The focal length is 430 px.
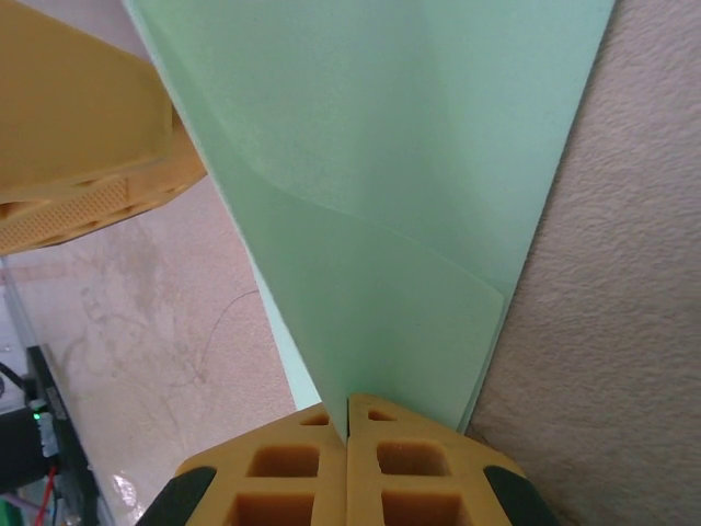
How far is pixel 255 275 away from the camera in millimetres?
124

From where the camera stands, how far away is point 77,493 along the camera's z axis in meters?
0.321

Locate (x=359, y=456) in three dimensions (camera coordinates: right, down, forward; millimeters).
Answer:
(2, 30, 67)

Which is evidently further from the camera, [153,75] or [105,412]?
[105,412]

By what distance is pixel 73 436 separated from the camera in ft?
1.149

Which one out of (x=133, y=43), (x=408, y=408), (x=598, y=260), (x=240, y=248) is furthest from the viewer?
(x=133, y=43)

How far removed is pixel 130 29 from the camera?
16.8 centimetres

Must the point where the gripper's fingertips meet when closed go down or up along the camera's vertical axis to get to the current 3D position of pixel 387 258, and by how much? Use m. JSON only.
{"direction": "up", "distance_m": 0.034}

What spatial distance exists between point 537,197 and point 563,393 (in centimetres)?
3.0

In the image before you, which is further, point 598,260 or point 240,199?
point 240,199

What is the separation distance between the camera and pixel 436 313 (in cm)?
8.0

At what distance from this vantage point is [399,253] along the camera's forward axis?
0.272 feet

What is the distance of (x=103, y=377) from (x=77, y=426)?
0.127m

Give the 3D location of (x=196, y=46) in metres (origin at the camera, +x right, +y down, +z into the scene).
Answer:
(-0.030, -0.042, 0.084)

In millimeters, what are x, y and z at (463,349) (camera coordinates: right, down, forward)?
(21, 16, 77)

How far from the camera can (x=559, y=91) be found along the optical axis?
0.199ft

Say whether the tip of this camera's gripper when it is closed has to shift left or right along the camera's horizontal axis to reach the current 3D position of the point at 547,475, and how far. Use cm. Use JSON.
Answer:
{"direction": "right", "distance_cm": 3.1}

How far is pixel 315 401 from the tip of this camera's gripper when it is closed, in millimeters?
20

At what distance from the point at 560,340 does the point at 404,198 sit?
1.40 inches

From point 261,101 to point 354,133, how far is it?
0.067 ft

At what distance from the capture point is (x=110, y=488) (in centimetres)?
28.7

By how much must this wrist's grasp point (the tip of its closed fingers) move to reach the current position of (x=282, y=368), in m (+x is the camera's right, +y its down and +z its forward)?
(-0.019, -0.004, 0.026)

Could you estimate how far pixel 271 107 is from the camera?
0.087m

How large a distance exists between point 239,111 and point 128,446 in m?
0.231

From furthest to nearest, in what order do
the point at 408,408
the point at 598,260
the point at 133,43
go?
1. the point at 133,43
2. the point at 408,408
3. the point at 598,260

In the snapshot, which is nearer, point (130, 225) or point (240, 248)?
point (240, 248)

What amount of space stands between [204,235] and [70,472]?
304mm
